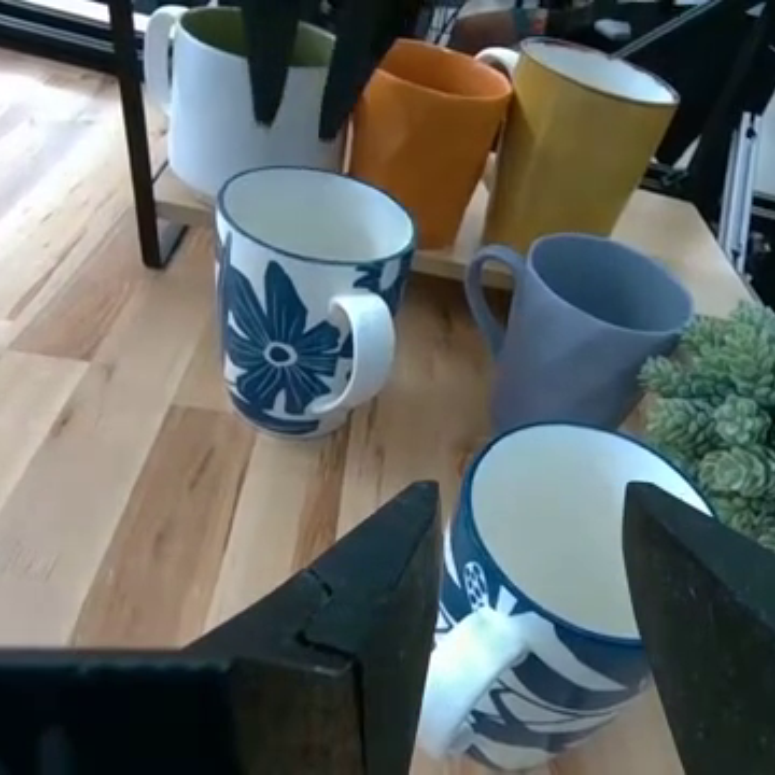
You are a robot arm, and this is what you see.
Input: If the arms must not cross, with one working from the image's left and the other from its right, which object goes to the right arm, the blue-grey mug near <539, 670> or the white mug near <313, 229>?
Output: the blue-grey mug
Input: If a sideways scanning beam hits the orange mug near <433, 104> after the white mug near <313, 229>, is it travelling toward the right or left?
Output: right
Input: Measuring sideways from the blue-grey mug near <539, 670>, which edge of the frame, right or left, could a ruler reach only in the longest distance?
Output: left
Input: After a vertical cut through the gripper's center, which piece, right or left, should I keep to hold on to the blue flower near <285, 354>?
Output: left
